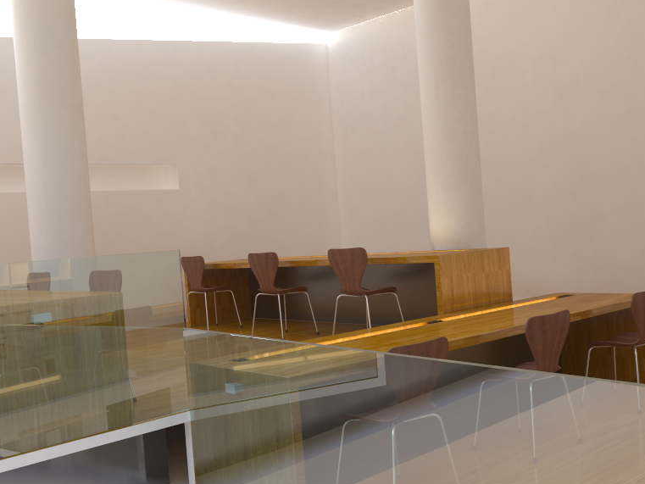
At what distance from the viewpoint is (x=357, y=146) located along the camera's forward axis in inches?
353

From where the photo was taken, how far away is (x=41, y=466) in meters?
3.28

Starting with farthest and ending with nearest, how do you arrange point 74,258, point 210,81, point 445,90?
point 210,81
point 445,90
point 74,258

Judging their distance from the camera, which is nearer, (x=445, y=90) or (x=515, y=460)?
(x=515, y=460)

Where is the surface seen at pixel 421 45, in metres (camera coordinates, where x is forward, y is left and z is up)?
(5.89, -0.77, 1.52)

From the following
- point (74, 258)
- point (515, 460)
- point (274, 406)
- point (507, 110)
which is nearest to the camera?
point (515, 460)

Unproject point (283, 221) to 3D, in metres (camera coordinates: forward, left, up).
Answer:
(8.69, 0.45, 0.23)

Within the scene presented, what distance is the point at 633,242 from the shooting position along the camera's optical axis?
21.4ft

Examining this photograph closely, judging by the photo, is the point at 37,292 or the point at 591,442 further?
the point at 37,292

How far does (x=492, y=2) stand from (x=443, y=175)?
2.55m

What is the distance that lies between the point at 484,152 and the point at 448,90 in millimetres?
1968

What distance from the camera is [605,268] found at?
6723mm

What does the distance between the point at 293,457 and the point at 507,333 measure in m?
1.60

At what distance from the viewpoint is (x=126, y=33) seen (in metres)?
7.61

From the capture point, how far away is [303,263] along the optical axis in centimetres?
589

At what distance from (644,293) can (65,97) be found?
12.8 ft

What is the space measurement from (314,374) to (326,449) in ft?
0.89

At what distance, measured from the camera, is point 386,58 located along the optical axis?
8.53m

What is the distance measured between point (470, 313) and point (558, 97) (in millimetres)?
3064

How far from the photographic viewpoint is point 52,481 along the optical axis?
331cm

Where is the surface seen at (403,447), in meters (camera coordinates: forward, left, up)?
(2.37, -0.26, -0.65)

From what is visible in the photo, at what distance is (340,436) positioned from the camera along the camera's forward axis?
2625 millimetres

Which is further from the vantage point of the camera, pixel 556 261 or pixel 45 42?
pixel 556 261
